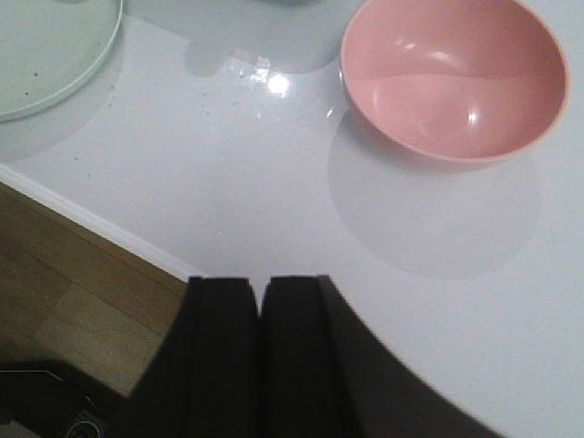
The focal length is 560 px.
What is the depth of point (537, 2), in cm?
43.2
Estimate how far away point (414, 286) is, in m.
0.341
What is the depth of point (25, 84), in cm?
39.6
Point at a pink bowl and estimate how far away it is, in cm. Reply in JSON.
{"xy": [454, 71], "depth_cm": 38.5}
